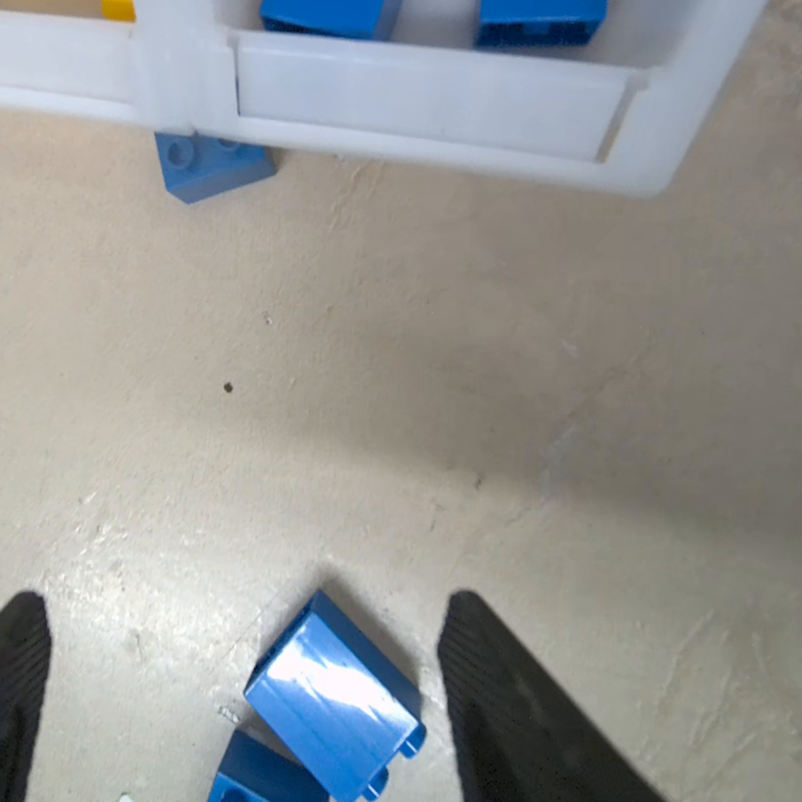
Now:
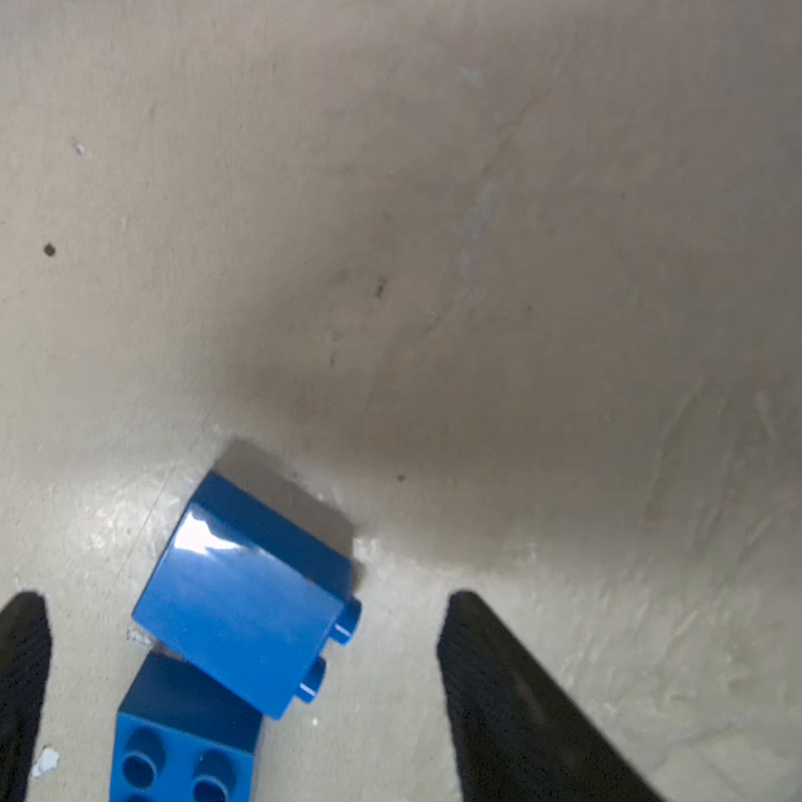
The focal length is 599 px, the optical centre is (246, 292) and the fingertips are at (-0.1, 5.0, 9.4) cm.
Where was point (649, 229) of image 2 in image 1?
[685, 489]
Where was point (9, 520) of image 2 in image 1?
[143, 589]
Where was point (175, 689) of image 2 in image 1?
[262, 763]
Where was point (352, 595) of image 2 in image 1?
[420, 719]
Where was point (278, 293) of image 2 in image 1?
[399, 465]
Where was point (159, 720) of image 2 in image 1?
[249, 786]
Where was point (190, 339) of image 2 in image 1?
[324, 482]
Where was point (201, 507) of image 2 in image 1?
[316, 617]
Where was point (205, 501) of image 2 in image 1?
[318, 612]
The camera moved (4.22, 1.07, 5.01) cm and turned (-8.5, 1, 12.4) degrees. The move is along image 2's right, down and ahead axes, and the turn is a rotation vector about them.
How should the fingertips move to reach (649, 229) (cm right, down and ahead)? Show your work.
Same point in image 1: (685, 489)
Lens distortion: small, but non-square pixels can throw off triangulation
Depth by eye: about 11.7 cm
Right of the camera = (x - centre x) * depth / focal length = (649 - 246) * 11.7 / 599 = 7.9 cm
Down from the camera = (y - centre y) * depth / focal length = (229 - 292) * 11.7 / 599 = -1.2 cm
Offset = (right, down, depth) - fingertips = (7.9, -1.2, 11.7) - (-0.1, 5.0, 9.4) = (8.0, -6.2, 2.3) cm
Between the fingers? no
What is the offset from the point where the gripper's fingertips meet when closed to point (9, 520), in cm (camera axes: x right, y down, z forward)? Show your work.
Same point in image 1: (143, 589)
Lens distortion: small
Without the rotation = (143, 589) rotated by (8.5, -1, -12.4) degrees = (192, 501)
Disparity in x = 192 - 9 = 183 px
Pixels from centre = 192 - 246 = -54 px
Depth = (focal length * move right - pixels from centre * move ahead) / disparity = (599 * 4.22 - (-54) * 5.01) / 183 = (2527.78 - (-270.54)) / 183 = 2798.32 / 183 = 15.3 cm
Right of the camera: about -6.1 cm
Down from the camera: about 5.5 cm
Offset = (right, down, depth) - fingertips = (-6.1, 5.5, 15.3) - (-0.1, 5.0, 9.4) = (-6.0, 0.5, 5.9) cm
Between the fingers? no
